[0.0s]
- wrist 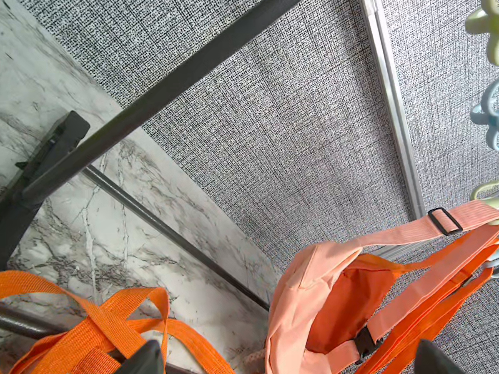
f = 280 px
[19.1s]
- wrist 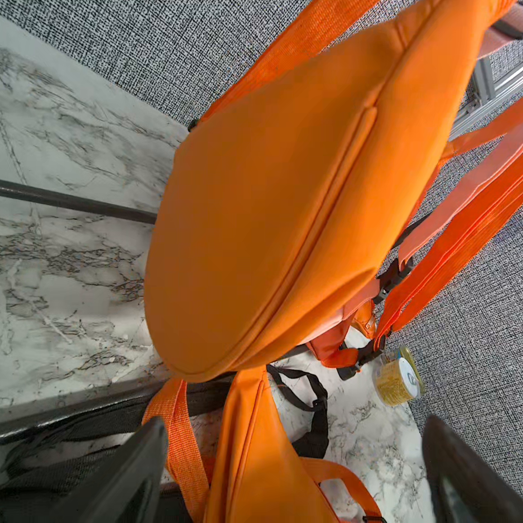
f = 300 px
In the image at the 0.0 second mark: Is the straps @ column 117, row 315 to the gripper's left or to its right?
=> From what I can see, left.
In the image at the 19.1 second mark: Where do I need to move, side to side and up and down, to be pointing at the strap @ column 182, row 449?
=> The offset is 88mm left and 155mm down.
